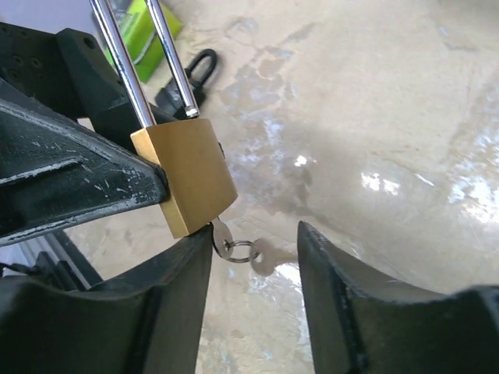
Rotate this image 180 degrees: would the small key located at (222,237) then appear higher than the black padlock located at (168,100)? yes
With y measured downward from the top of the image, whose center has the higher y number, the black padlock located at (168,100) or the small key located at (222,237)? the small key
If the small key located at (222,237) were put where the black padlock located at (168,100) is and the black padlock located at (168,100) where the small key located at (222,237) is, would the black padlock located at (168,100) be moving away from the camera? no
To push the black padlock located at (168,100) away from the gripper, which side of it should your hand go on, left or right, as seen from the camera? right
